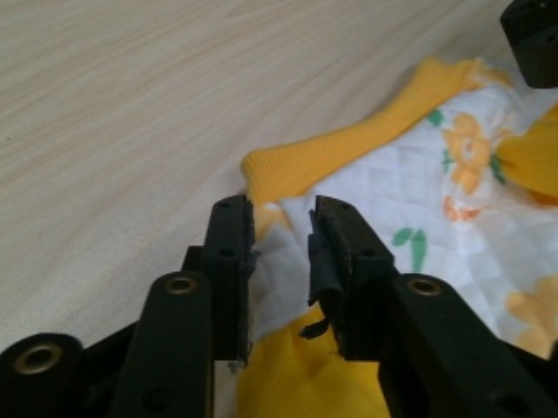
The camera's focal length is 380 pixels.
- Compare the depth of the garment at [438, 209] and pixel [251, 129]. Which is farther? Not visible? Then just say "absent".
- The farther one is pixel [251, 129].
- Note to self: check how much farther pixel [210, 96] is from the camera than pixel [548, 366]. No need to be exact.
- 106 mm, approximately.
